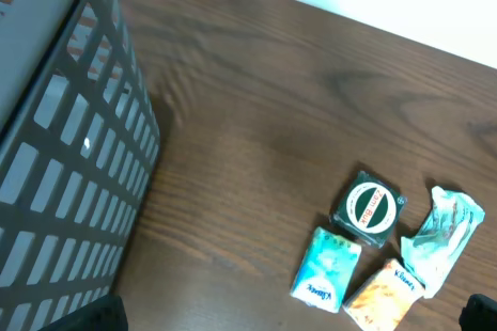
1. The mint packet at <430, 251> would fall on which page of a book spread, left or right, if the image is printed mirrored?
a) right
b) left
b
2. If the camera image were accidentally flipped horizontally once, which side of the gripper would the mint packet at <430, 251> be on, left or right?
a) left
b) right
a
